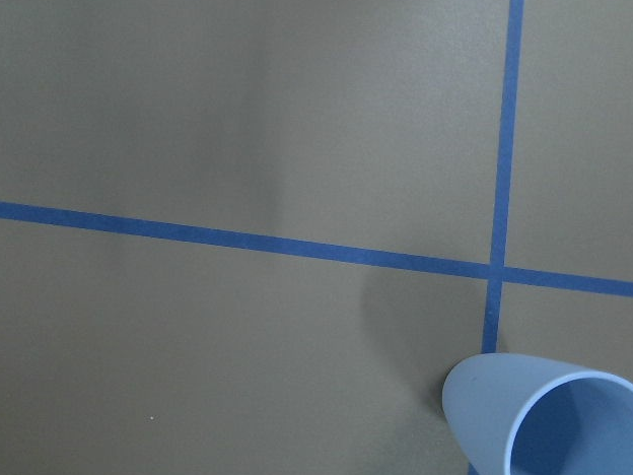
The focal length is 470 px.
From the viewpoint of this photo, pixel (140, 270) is 29.1 cm away.
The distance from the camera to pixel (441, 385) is 30.5 cm.
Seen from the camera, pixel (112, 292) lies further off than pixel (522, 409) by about 8.8 cm.
